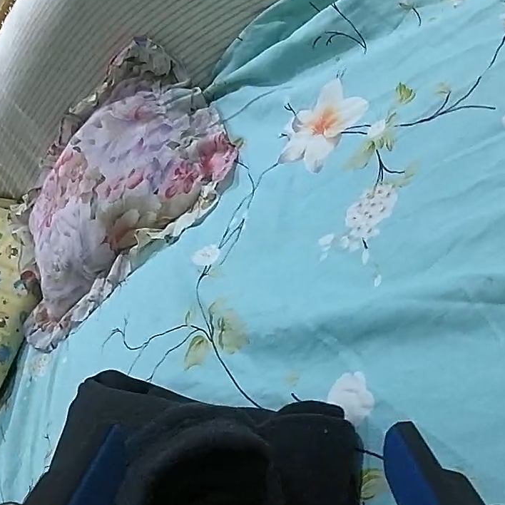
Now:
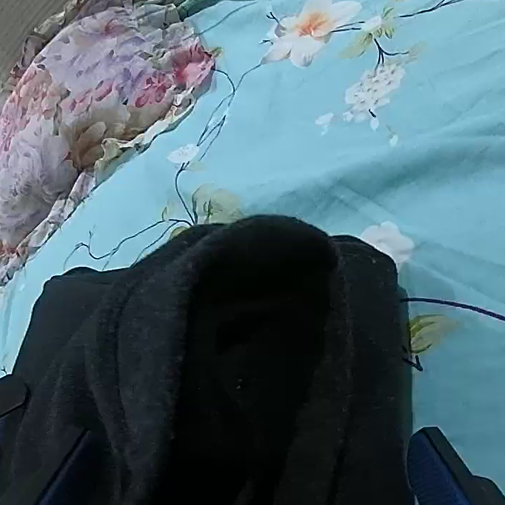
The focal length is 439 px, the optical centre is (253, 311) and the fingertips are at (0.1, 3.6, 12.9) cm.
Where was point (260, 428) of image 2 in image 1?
out of view
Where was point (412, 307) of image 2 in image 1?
[366, 459]
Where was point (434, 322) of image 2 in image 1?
[379, 477]
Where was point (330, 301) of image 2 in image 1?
[267, 488]
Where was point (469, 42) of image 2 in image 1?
[458, 166]
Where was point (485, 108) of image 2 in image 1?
[456, 259]
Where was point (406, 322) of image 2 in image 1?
[359, 471]
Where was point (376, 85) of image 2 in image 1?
[372, 210]
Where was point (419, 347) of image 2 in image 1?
[366, 495]
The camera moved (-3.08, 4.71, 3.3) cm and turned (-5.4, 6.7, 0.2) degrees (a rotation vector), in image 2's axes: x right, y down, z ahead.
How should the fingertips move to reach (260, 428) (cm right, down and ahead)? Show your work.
Same point in image 1: out of view, so can't triangulate
Estimated depth ≈ 10.4 cm
Right of the camera = (x − centre x) × depth ÷ focal length = (260 − 253) × 10.4 ÷ 439 = 0.2 cm
Down from the camera = (y − centre y) × depth ÷ focal length = (428 − 311) × 10.4 ÷ 439 = 2.8 cm
From the fingertips = (right, down, depth) − fingertips = (0.2, 2.8, 10.4) − (0.1, 3.6, 12.9) = (0.1, -0.8, -2.5) cm
Would closing now pinch that exact spot? maybe
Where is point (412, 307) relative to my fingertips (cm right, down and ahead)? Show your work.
Same point in image 1: (366, 459)
Lens distortion: too large to triangulate
Estimated depth ≈ 14.8 cm
Right of the camera ≈ 5.6 cm
Down from the camera ≈ -0.1 cm
From the fingertips = (right, down, depth) − fingertips = (5.6, -0.1, 14.8) − (0.1, 3.6, 12.9) = (5.5, -3.7, 1.9) cm
Would closing now pinch that exact spot? no
